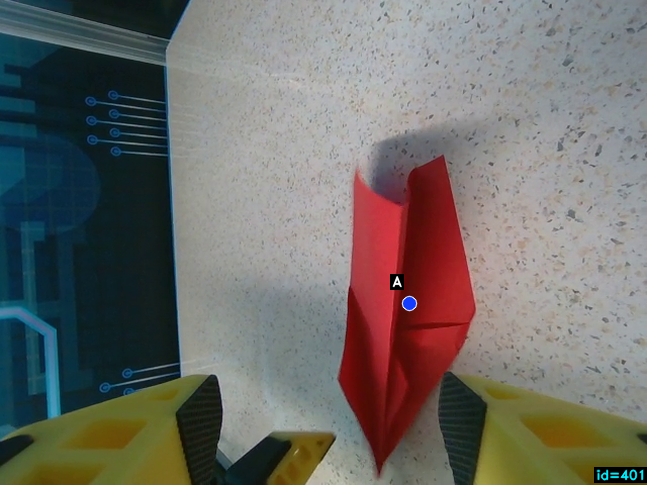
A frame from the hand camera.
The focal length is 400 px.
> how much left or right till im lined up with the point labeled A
5.1 centimeters to the right
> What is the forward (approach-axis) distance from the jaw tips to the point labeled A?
13.7 centimeters
